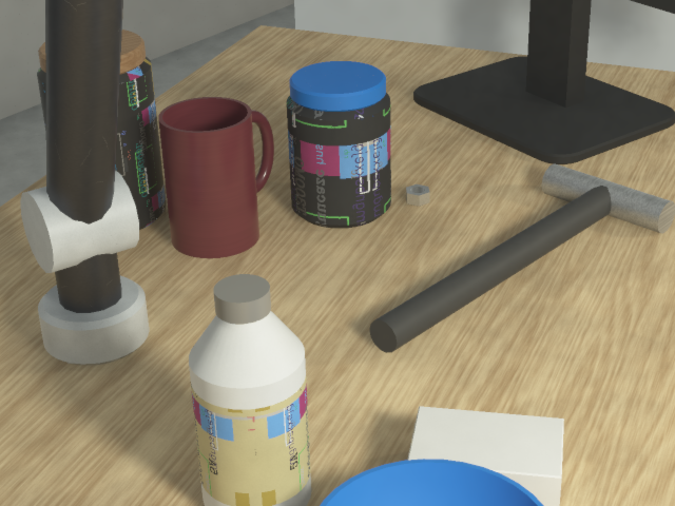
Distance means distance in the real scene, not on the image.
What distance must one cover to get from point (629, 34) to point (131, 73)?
0.69 meters

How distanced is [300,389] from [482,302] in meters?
0.27

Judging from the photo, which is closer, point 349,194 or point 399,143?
point 349,194

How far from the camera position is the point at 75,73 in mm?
707

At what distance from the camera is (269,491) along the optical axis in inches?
26.80

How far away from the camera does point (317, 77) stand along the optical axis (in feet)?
3.22

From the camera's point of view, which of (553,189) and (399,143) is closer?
(553,189)

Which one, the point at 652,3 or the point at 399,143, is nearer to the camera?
the point at 652,3

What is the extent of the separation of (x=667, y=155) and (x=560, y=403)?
403mm

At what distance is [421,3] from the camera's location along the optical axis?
4.924 ft

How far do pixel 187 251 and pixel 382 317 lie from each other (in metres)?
0.21

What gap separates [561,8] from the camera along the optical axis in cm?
115.3

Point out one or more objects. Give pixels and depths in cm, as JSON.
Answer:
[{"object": "monitor", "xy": [558, 91], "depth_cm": 119.1}, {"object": "bottle", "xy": [250, 402], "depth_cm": 65.0}, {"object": "mug", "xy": [213, 174], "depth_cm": 93.3}, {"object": "nut", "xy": [418, 195], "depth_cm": 103.2}]

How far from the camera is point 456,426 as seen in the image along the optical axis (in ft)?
2.35

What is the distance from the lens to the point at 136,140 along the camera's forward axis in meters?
0.97

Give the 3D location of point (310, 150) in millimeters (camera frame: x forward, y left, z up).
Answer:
(973, 21, 81)

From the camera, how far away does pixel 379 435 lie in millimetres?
763

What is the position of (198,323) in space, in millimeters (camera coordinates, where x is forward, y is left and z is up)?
(884, 100, -50)
